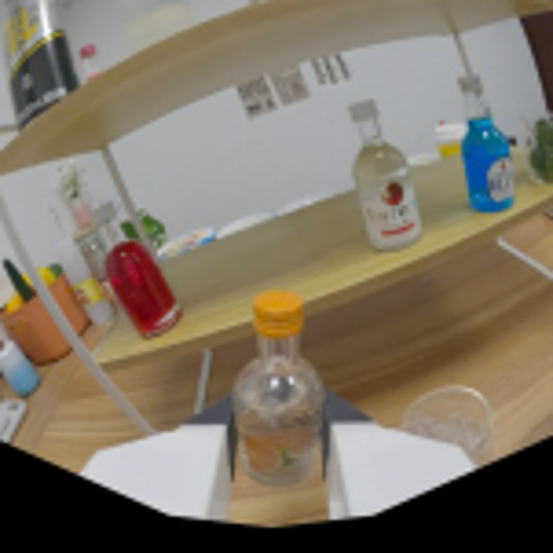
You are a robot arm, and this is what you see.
Query: Out of the spot at column 34, row 184 and the spot at column 89, row 412, which one is the farther away?
Result: The spot at column 34, row 184
Query: Is the spot at column 477, row 64 nearer the camera than the spot at column 397, row 34 is? True or false?
Result: False
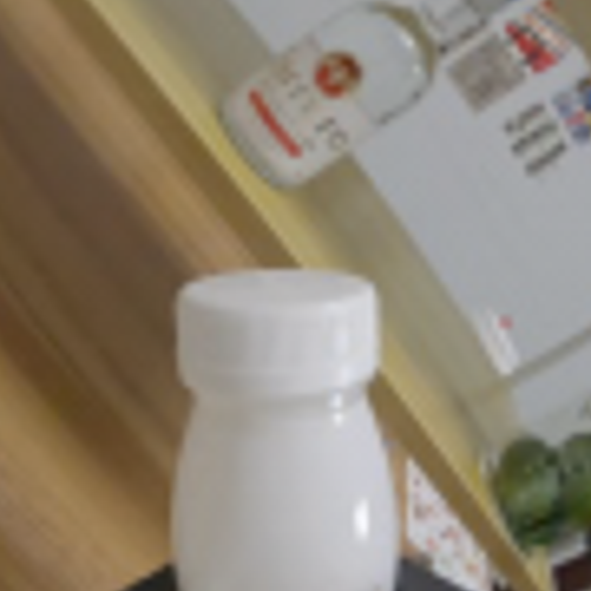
Query: Out of the spot at column 298, row 364 and the spot at column 285, row 88, which one is the farther away?
Result: The spot at column 285, row 88
Query: Is the spot at column 331, row 213 nearer the camera than the spot at column 285, row 36 is? True or false?
Result: True
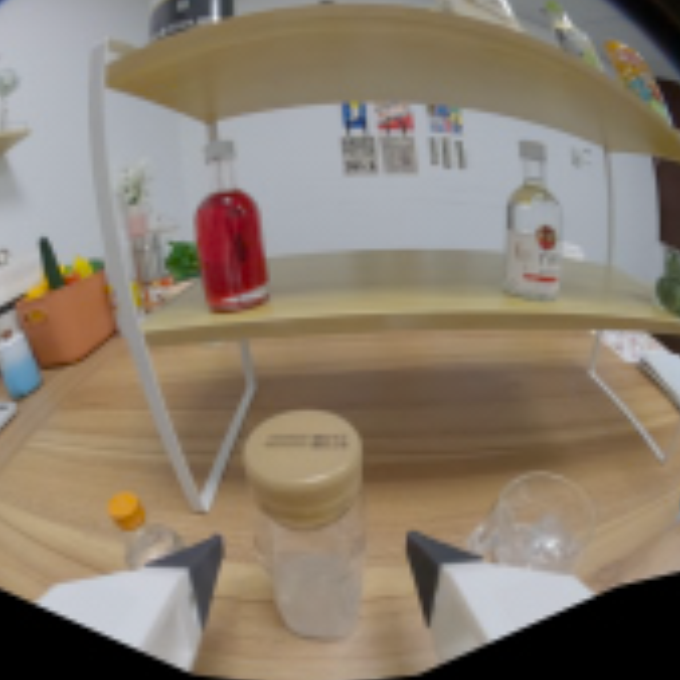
Query: Out of the spot at column 420, row 303 and the spot at column 565, row 279, which one is the farther away?
Result: The spot at column 565, row 279
Query: Is the spot at column 553, row 327 nearer the camera than the spot at column 171, row 142 is? True or false?
Result: True
